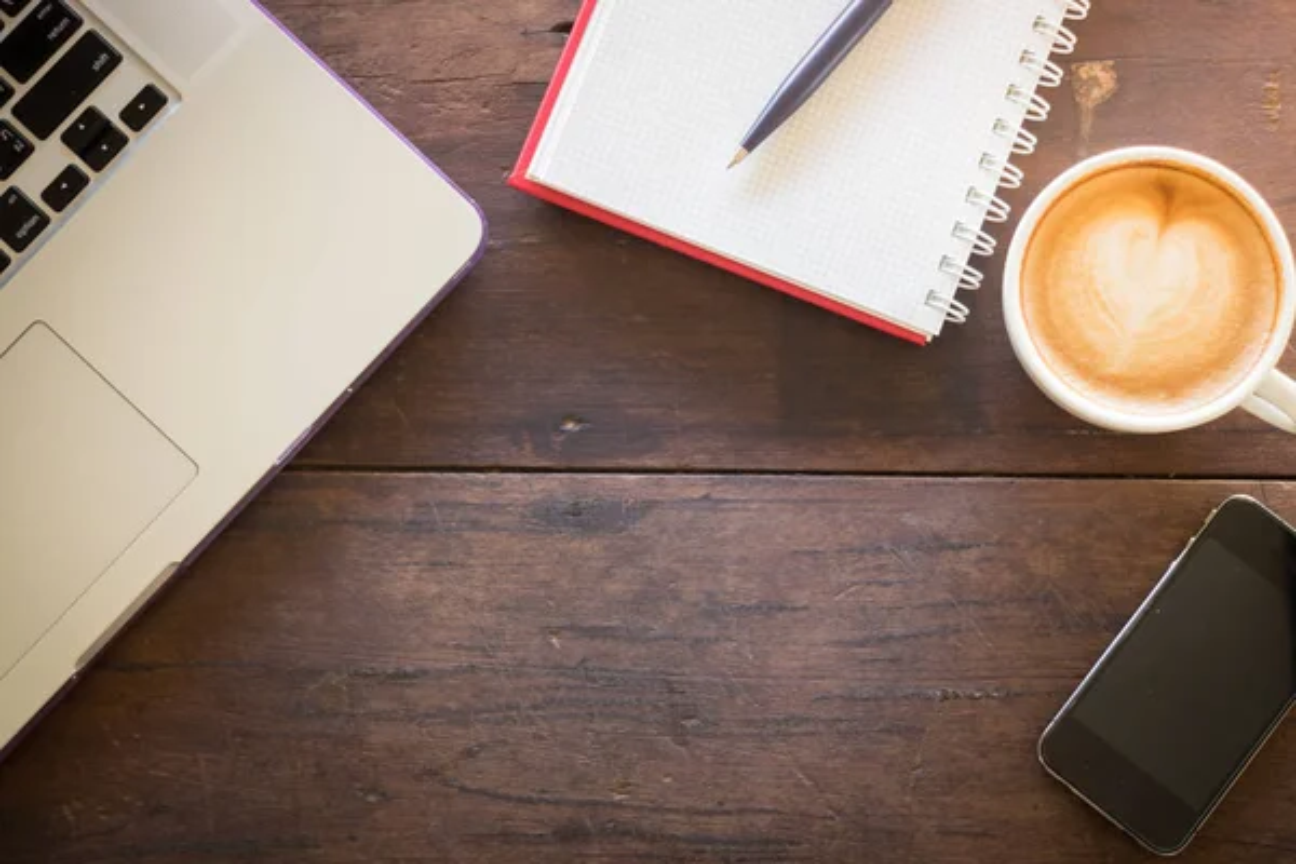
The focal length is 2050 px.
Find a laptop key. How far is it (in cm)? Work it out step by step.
Location: (68, 85)
Opposite edges: (27, 126), (106, 44)
Apparent size = √((106 - 27)² + (126 - 44)²) = 114 px
Physical size ≈ 4.0 cm
Depth = focal length · physical size / apparent size = 2050 · 4.0 / 114 = 71.9 cm
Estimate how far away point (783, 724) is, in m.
0.784
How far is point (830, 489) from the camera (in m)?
0.787
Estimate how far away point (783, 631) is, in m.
0.786
